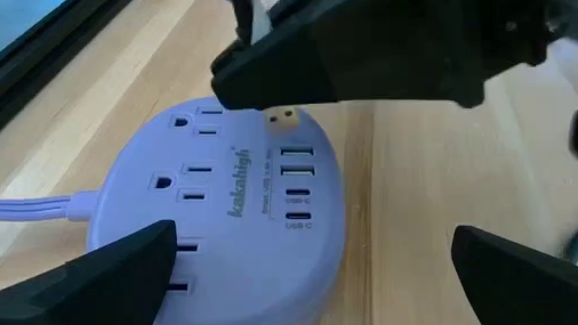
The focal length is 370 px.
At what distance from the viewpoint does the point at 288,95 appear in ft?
0.394

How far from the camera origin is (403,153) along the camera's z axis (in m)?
0.179

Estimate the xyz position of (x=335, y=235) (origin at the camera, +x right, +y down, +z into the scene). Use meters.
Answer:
(0.014, 0.023, 0.116)

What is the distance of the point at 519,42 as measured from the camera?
0.101 m

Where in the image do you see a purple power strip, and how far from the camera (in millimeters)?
[218,241], 112 millimeters

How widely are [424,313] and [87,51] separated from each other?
25.3cm

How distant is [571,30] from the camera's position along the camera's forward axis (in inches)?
3.65

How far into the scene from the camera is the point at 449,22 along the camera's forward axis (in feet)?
0.334

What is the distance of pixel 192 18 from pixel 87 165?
0.152m

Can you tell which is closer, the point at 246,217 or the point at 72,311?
the point at 72,311

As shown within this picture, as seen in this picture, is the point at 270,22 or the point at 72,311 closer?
the point at 72,311

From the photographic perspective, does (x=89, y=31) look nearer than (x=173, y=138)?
No

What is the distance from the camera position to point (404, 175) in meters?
0.170

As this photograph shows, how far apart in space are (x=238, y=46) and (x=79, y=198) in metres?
0.083

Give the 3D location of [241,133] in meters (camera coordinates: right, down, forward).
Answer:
(-0.018, -0.011, 0.143)

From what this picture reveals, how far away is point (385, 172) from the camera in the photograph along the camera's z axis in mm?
170

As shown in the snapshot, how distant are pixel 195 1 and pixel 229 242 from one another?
249 mm

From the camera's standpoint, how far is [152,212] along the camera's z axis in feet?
0.390
